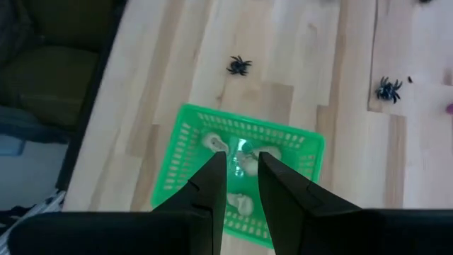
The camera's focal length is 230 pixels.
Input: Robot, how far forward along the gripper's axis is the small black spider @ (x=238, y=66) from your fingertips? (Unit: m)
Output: around 0.219 m
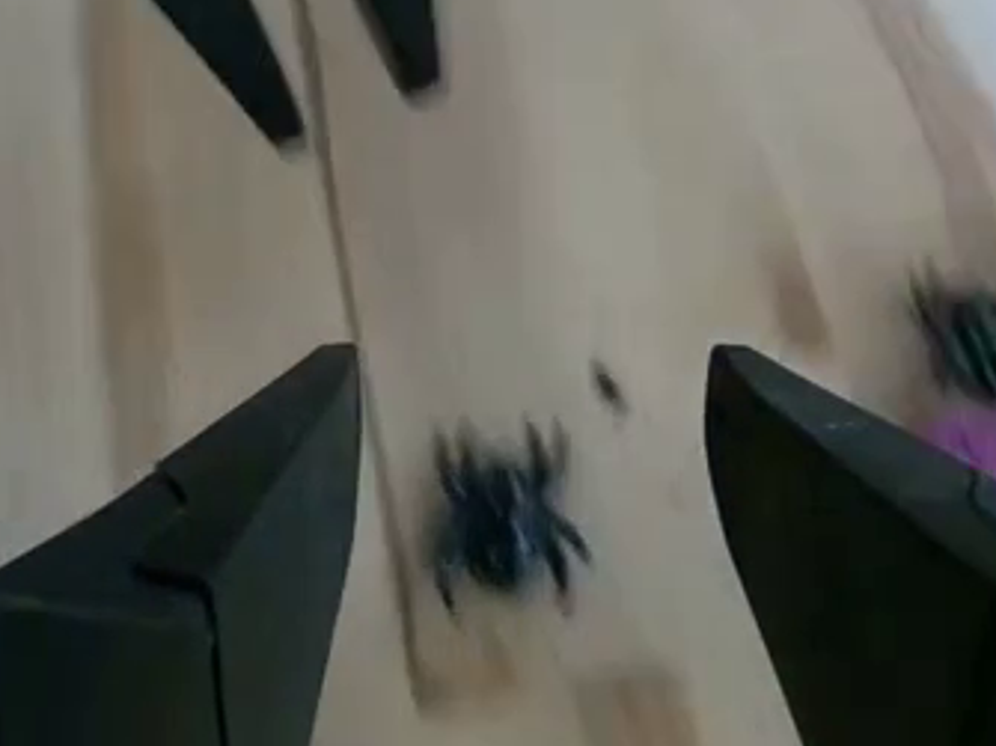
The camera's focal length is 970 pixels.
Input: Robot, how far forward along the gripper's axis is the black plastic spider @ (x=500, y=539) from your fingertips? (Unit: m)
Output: around 0.039 m
